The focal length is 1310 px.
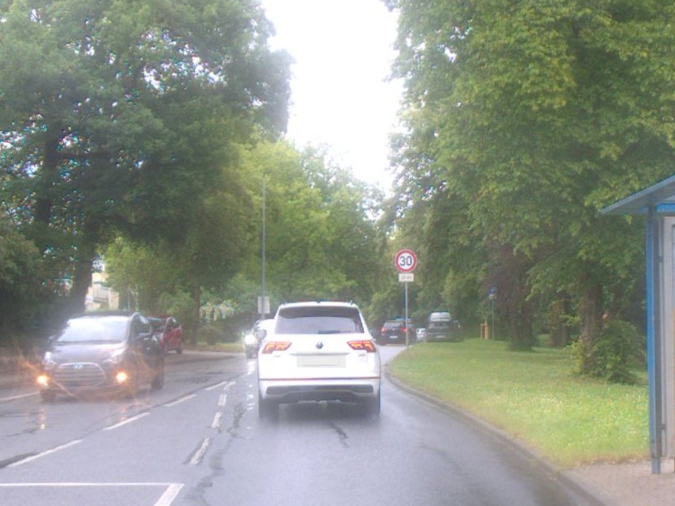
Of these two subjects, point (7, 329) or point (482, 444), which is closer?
point (482, 444)

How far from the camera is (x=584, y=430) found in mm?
13636

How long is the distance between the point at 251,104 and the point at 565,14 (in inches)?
1050

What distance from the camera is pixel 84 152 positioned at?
46.1 metres

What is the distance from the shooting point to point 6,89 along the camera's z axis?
132 feet

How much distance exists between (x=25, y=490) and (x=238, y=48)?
113 ft

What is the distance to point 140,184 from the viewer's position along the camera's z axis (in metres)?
42.6

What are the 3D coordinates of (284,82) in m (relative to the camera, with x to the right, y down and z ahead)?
(-1.82, -5.67, 46.03)

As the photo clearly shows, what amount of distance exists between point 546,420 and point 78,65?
96.0 feet

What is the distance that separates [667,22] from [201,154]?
22824 mm

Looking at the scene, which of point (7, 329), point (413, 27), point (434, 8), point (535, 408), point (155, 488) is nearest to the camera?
point (155, 488)

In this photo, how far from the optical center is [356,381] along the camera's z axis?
1818cm

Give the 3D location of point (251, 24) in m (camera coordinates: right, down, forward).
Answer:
(-2.96, -7.48, 45.55)

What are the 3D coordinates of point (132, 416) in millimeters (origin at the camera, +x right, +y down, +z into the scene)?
(-3008, 2295, 19324)

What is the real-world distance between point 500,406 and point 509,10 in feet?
31.9

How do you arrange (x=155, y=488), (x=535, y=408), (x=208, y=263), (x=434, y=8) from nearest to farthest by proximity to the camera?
(x=155, y=488) → (x=535, y=408) → (x=434, y=8) → (x=208, y=263)

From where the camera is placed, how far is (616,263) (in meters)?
25.2

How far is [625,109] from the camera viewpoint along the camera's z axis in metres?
23.8

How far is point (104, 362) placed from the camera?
82.0 feet

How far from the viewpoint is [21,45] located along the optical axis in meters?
41.0

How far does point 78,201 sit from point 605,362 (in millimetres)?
23575

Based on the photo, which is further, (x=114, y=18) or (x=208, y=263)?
(x=208, y=263)

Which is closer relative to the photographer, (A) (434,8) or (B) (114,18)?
(A) (434,8)
